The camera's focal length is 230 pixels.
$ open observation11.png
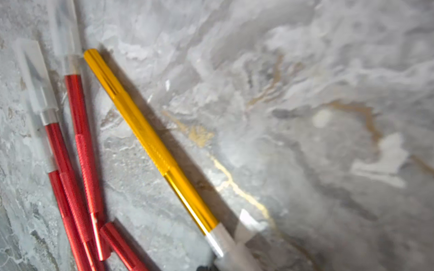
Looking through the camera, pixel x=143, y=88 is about 10.2cm away.
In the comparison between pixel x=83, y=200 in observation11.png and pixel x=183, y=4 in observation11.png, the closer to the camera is pixel x=183, y=4 in observation11.png.
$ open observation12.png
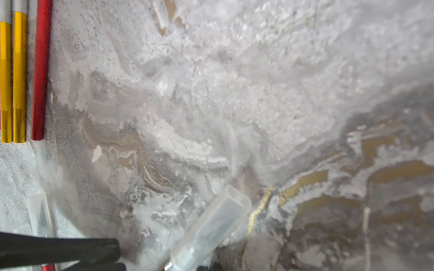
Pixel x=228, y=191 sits 9.1cm from the camera.
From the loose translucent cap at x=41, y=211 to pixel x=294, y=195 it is 19.2cm.
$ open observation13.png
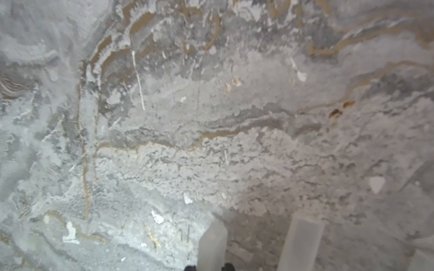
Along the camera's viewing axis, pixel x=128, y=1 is 11.1cm out.
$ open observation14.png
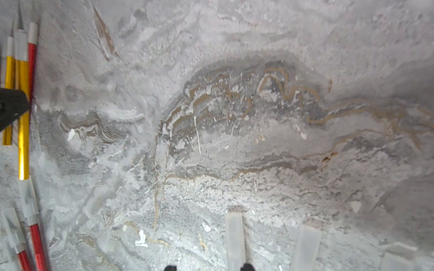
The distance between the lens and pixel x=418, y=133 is 12.6cm.
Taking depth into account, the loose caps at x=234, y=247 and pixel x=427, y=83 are 13.9cm apart.
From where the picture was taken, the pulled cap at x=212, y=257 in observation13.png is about 10.6cm away.
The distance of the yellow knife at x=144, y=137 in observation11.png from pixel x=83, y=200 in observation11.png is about 6.8cm.
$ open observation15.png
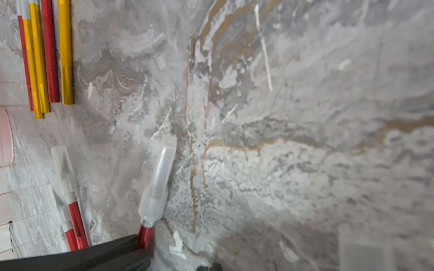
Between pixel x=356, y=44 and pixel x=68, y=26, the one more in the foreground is pixel x=356, y=44.
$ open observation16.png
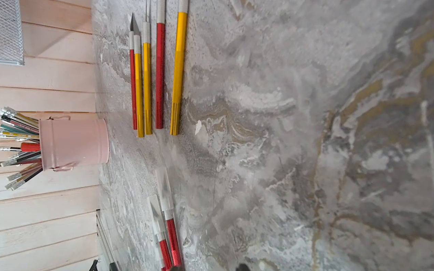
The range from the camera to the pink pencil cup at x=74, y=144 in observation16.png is 43.5cm.
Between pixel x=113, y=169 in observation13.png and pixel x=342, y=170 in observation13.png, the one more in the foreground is pixel x=342, y=170 in observation13.png.
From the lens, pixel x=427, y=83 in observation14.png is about 12.6cm away.
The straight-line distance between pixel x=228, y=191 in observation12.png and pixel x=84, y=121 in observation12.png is 10.7cm.
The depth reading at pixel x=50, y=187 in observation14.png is 23.3cm.
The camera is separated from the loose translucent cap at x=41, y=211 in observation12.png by 17.2cm.
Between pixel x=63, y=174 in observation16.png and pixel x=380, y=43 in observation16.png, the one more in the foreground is pixel x=380, y=43 in observation16.png.
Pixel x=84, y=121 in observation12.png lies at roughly 14.4cm from the camera.
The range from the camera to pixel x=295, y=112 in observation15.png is 7.2cm.
